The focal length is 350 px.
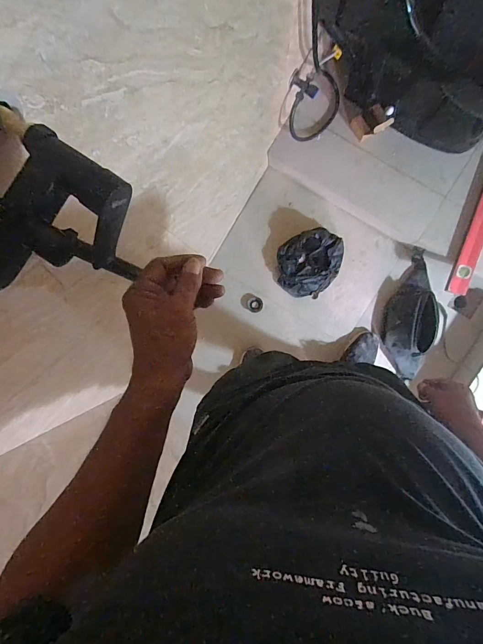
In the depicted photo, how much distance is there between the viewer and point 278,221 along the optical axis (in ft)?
4.321

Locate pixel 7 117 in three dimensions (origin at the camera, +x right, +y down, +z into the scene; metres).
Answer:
(-0.230, -0.201, 0.347)

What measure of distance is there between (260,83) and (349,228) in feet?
1.989

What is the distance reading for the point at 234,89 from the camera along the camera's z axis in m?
0.744

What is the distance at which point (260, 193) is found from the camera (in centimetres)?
130.8

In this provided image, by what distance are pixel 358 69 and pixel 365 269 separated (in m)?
0.627

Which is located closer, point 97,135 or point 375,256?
point 97,135

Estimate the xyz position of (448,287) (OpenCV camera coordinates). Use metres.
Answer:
(0.693, -0.117, 1.186)

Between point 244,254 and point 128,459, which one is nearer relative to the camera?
point 128,459

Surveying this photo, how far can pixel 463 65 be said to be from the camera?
994 mm

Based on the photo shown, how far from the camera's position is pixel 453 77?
1.027m

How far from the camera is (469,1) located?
0.911 m

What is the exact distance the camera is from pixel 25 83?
1.129 feet

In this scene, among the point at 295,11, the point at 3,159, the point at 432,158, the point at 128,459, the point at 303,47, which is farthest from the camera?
the point at 432,158

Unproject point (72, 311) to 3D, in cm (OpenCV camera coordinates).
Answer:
(-31.2, -1.9, 65.1)

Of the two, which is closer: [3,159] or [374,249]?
[3,159]

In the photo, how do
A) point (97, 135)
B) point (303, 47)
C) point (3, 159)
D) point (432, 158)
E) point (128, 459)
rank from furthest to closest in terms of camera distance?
point (432, 158)
point (303, 47)
point (97, 135)
point (3, 159)
point (128, 459)

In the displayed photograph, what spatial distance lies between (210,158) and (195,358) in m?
0.740

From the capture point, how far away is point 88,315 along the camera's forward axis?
27.81 inches

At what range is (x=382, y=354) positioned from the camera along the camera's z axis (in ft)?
4.250

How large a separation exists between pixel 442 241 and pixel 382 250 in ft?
0.638

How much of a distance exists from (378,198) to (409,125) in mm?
256

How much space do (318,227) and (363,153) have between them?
10.56 inches
